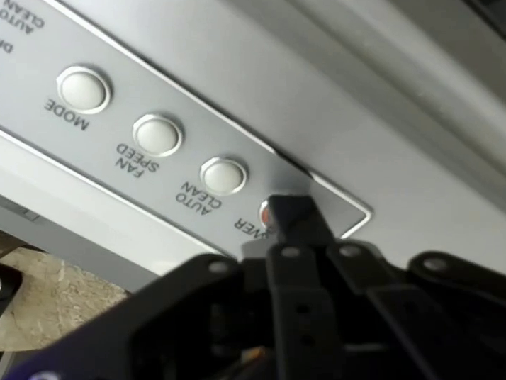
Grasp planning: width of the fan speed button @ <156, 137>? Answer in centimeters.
1.6 centimeters

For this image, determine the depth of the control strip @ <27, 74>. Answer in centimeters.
15.6 centimeters

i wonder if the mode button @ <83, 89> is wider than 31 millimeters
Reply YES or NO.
NO

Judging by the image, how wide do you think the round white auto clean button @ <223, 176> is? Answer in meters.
0.016 meters

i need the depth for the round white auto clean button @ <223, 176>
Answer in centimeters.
17.3 centimeters

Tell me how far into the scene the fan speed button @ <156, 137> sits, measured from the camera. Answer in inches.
6.5 inches

